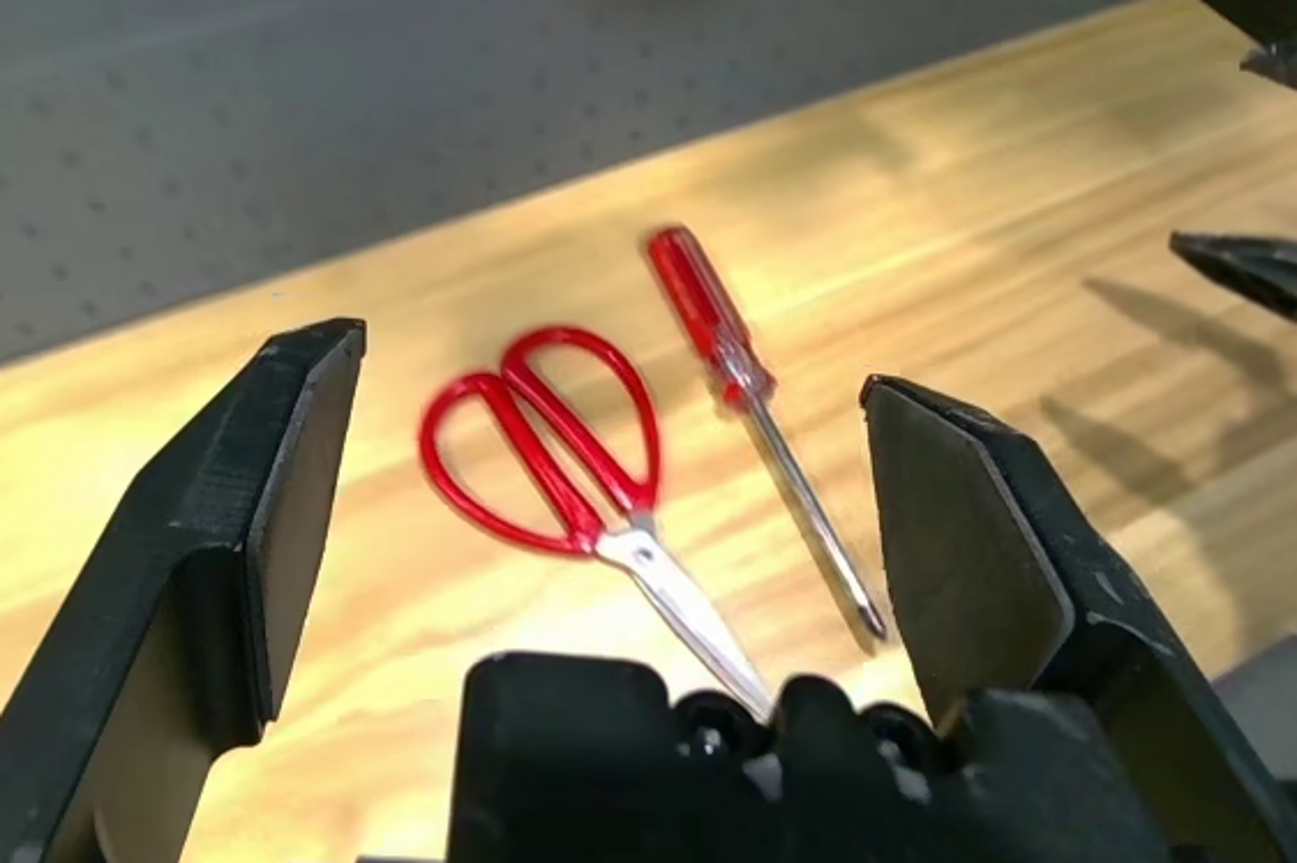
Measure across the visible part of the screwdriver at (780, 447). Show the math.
Real size ≈ 18.1 cm
Edges: (662, 228), (883, 639)
Size in pixels = √((883 - 662)² + (639 - 228)²) = 467 px
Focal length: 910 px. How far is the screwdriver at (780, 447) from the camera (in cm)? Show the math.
Distance = focal length × real size / size in pixels = 910 × 18.1 / 467 = 35.3 cm
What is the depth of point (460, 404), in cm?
35.8
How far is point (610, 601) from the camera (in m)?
0.311
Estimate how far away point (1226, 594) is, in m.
0.299
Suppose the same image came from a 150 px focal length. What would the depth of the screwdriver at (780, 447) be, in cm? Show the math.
Distance = focal length × real size / size in pixels = 150 × 18.1 / 467 = 5.8 cm
